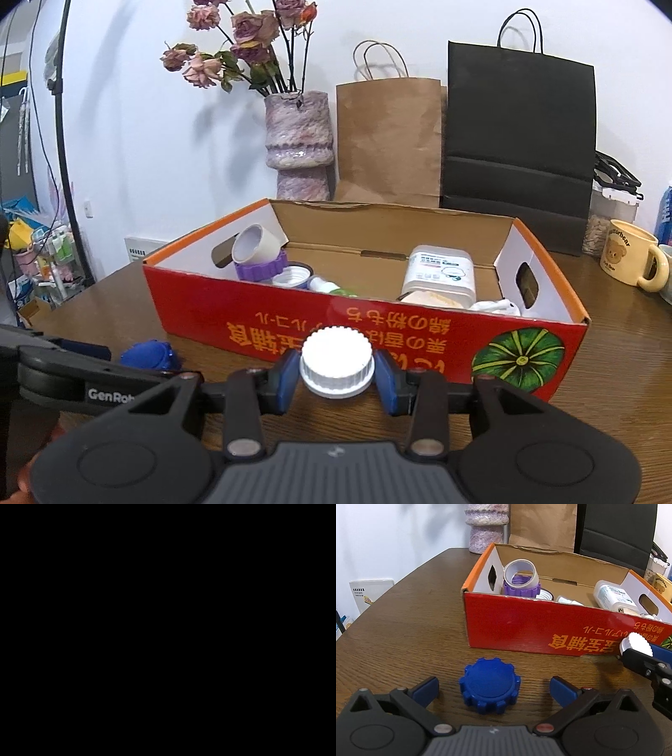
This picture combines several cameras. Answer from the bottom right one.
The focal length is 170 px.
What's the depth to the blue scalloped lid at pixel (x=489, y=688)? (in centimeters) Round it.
14 cm
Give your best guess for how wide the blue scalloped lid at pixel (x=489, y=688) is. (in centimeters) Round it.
5 cm
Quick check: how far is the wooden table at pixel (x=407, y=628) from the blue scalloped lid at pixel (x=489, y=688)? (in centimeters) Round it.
16 cm
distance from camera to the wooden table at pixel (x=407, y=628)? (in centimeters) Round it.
23 cm
